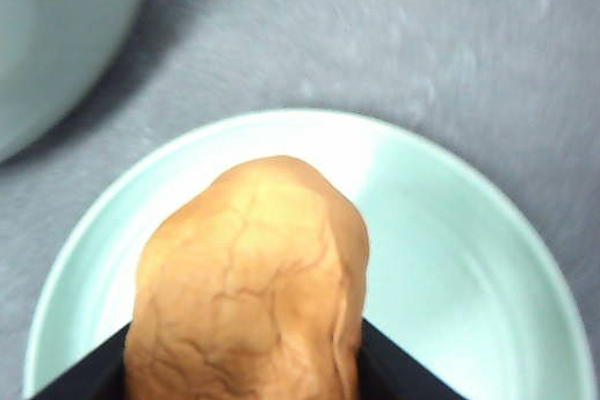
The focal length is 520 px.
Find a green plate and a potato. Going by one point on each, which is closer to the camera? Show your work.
Green plate: at (469, 291), depth ≈ 20.2 cm
Potato: at (243, 343), depth ≈ 8.5 cm
Compare the depths: 8.5 < 20.2
Closer to the camera: potato
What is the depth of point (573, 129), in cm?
21.5
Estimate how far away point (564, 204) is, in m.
0.21
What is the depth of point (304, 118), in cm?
21.1
